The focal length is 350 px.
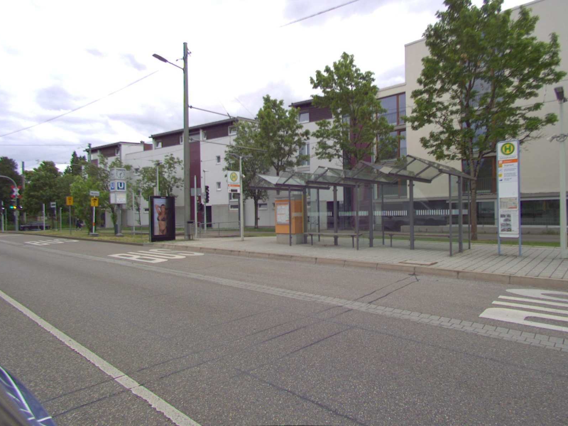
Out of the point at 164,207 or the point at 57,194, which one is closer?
the point at 164,207

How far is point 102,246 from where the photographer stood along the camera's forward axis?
1970cm

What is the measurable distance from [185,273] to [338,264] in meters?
4.27

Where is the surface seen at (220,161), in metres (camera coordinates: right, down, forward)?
(-6.65, -5.21, 37.32)

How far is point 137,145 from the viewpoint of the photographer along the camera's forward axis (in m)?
49.2

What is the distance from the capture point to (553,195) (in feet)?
62.1

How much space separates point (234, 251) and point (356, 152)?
10.9 metres

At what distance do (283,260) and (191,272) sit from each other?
285cm

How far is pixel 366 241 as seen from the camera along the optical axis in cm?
1427

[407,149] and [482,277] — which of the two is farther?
[407,149]

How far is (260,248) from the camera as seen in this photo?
13.6 meters

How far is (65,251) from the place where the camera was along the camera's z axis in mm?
17520

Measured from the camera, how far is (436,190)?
2454 centimetres

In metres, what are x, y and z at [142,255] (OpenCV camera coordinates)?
(-5.65, 1.66, 14.33)

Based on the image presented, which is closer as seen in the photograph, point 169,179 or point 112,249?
point 112,249

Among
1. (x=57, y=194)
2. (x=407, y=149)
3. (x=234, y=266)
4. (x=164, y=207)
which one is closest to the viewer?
(x=234, y=266)

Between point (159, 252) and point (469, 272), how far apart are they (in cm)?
1184

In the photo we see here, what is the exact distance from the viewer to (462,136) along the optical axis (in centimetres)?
1940

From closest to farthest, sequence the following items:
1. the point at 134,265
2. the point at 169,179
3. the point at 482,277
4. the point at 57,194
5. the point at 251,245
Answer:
the point at 482,277 → the point at 134,265 → the point at 251,245 → the point at 169,179 → the point at 57,194

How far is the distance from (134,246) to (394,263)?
1416 cm

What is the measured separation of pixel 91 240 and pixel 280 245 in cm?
1447

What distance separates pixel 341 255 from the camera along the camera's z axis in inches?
422

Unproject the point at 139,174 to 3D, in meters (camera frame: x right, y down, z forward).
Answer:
(-18.39, -4.71, 45.87)
